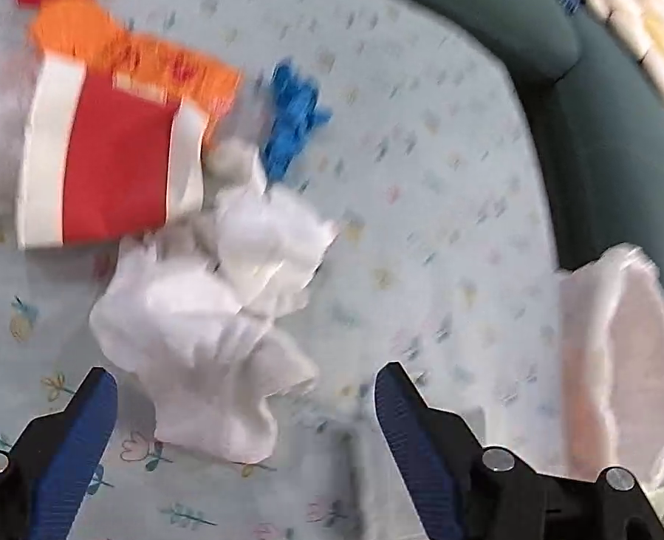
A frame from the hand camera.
How far back is the point at (421, 13) relative to the point at (368, 462), as seen by the camera? Give it in m.
0.185 m.

Taking depth into account, what's the distance between the point at (213, 185) and the point at (549, 362)? Give it in m.
0.288 m.

Is the point at (549, 362) less than 0.7 m out from the lens? Yes or no?
Yes.

Need depth of the point at (505, 4) from the camera. Give it in m.
0.751 m.

how far the point at (422, 425) from the point at (505, 4)
Give it in m.
0.923 m.

how far away is the point at (254, 470) from the point at (421, 13)
Give it in m.
0.446 m.

